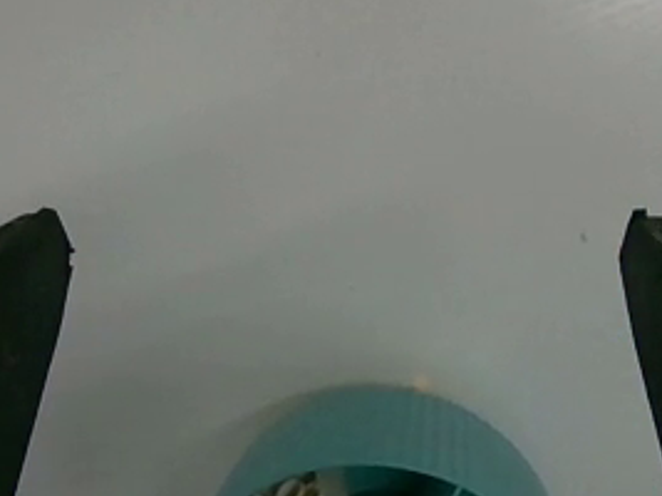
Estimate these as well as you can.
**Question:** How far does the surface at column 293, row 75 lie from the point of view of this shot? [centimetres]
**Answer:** 40 centimetres

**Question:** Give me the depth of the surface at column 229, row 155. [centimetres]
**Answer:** 41 centimetres

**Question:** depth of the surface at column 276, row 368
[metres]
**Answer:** 0.43 metres

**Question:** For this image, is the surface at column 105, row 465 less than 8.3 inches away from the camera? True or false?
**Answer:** false

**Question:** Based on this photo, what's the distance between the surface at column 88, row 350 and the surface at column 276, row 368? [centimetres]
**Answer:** 8 centimetres

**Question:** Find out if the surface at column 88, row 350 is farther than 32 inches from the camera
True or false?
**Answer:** false

